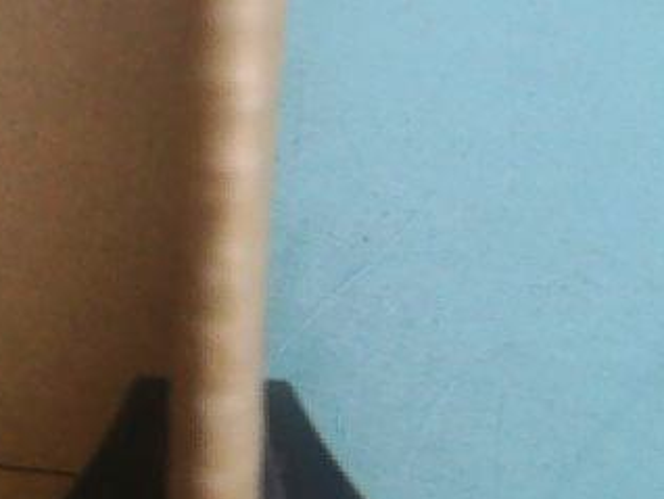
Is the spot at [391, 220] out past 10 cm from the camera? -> yes
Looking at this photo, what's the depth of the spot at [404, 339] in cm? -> approximately 31.9 cm
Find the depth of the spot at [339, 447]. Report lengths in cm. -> approximately 31.2 cm
